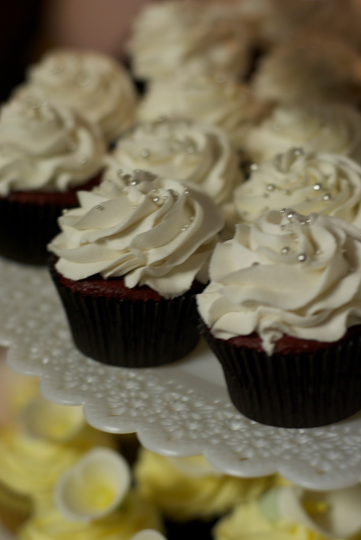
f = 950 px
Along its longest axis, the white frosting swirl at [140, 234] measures 0.068 m.
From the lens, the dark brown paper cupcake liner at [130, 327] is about 0.393 m away.
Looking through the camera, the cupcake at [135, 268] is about 0.380 m away.
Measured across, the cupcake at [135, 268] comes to 0.065 m.
